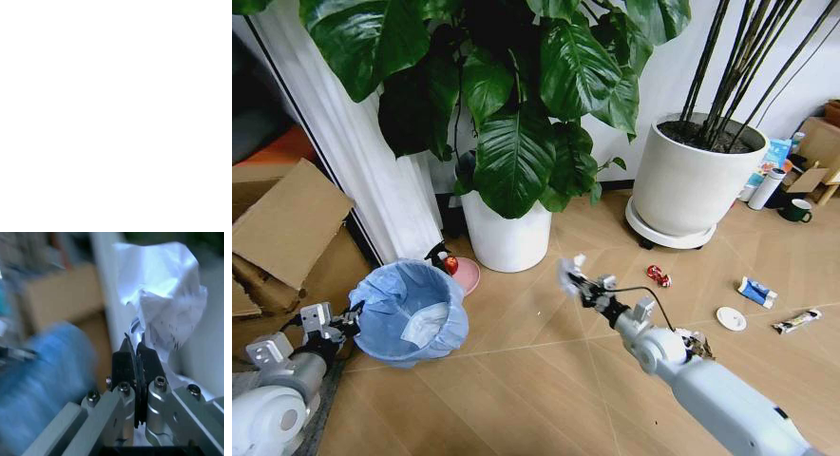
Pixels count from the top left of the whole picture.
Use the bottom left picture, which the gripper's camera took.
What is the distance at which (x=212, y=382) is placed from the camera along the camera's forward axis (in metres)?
0.396

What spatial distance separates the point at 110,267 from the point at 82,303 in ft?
0.539

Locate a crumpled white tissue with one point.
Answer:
(161, 293)

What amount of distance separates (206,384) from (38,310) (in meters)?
0.613

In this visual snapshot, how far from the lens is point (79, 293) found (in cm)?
67.1

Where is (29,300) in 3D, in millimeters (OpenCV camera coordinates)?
(-325, -129, 604)

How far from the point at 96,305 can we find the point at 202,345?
1.455 ft

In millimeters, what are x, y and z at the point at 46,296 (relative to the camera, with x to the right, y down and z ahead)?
(-264, -144, 621)

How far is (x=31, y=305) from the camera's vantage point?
1.979ft

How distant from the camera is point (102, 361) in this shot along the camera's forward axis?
0.773 m

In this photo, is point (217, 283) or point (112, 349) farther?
point (112, 349)

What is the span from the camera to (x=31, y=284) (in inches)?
23.98

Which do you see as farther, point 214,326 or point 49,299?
point 49,299

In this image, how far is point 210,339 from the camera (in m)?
0.362

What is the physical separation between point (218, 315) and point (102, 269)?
1.656 ft

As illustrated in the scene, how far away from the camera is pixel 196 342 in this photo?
41.2 cm

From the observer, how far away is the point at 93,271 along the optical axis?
713 millimetres

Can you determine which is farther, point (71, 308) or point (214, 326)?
point (71, 308)
